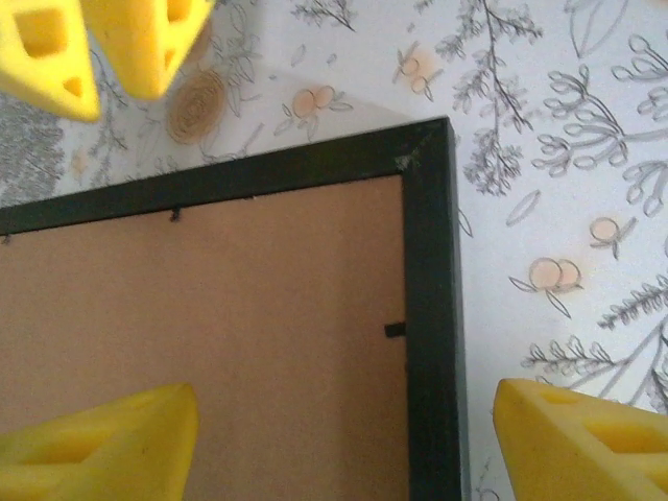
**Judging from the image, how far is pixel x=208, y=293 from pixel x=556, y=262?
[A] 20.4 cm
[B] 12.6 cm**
[B] 12.6 cm

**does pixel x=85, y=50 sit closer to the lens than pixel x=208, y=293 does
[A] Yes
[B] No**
[A] Yes

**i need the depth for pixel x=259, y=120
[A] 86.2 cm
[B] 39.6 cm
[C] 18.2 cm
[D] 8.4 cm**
[C] 18.2 cm

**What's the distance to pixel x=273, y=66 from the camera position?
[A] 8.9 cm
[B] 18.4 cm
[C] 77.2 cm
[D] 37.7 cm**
[B] 18.4 cm

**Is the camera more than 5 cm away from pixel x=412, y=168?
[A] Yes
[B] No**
[A] Yes

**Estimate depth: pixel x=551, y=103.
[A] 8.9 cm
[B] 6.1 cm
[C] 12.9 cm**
[C] 12.9 cm

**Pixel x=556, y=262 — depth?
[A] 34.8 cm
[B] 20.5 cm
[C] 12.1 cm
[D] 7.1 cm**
[C] 12.1 cm

